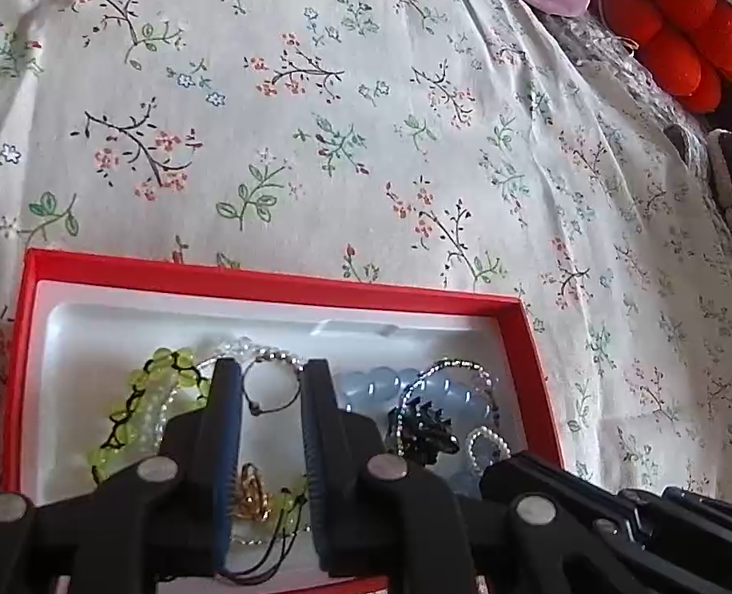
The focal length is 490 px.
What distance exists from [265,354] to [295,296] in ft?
0.07

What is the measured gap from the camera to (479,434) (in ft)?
0.57

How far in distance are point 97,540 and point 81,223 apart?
0.468 feet

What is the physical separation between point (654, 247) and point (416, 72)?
28.5 cm

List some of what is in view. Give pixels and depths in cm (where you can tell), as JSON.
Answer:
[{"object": "yellow-green bead bracelet", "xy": [137, 421]}, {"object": "thin silver ring", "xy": [274, 389]}, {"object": "red box", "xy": [274, 279], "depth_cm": 14.1}, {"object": "orange knitted cushion", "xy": [681, 21]}]

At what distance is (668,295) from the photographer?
39.0 centimetres

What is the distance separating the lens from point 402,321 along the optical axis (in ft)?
0.58

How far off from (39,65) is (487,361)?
0.24m

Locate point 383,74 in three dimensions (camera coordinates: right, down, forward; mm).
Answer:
(15, -139, 288)

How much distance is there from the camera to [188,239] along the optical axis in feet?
0.61

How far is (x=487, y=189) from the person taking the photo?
298 millimetres

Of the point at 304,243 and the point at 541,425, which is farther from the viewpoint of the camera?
the point at 304,243

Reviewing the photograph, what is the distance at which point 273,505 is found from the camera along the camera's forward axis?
0.425ft

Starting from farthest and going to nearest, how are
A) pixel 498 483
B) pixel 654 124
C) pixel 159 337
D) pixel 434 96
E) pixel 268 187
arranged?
pixel 654 124 > pixel 434 96 > pixel 268 187 > pixel 498 483 > pixel 159 337

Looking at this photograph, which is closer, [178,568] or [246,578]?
[178,568]

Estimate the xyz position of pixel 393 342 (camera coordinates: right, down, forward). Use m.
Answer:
(0.010, 0.016, 0.173)

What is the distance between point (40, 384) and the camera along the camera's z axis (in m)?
0.10

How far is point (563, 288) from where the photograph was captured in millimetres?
305
